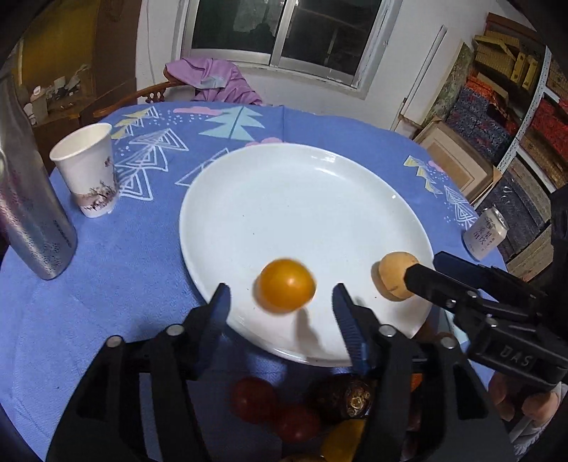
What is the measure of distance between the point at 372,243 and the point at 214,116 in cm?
33.6

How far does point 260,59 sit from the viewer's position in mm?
969

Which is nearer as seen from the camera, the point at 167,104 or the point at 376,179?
the point at 376,179

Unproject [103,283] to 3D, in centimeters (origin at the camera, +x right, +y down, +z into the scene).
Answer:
(-15.1, 4.2, 13.7)

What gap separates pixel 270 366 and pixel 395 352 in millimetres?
104

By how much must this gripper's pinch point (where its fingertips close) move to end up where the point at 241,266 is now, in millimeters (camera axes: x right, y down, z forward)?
(-32, -9, 44)

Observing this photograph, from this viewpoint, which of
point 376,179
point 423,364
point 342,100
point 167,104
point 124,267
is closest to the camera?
point 423,364

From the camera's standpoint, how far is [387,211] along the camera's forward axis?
9.87 inches

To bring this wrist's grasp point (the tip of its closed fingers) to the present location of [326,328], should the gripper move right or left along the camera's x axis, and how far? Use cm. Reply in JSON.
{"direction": "right", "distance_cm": 3.5}

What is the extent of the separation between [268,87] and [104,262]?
1.231 metres

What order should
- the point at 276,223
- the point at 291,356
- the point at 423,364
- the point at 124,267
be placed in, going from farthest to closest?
the point at 276,223 → the point at 124,267 → the point at 291,356 → the point at 423,364

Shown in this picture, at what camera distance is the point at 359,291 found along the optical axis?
7.21 inches

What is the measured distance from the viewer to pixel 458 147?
0.912 metres

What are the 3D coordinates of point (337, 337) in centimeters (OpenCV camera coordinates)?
(4.3, 7.8, 14.7)

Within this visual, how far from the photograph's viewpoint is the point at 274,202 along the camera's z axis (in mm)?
230

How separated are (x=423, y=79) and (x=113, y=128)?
159.6 cm

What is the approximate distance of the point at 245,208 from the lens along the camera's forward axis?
0.214m

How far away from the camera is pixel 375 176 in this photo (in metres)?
0.265

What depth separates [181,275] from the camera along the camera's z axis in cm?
16.4

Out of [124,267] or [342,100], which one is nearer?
[124,267]

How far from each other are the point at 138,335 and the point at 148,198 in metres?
0.144

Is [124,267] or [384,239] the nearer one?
[124,267]

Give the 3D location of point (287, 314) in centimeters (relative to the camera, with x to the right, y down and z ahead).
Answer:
(0.5, 6.0, 15.7)

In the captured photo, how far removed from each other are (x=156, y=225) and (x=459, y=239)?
464 mm

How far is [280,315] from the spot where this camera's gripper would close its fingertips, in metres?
0.035

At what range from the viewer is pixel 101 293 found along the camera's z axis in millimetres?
132

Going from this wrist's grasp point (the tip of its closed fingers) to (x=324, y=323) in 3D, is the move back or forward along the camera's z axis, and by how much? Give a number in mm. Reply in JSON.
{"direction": "forward", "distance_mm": 27}
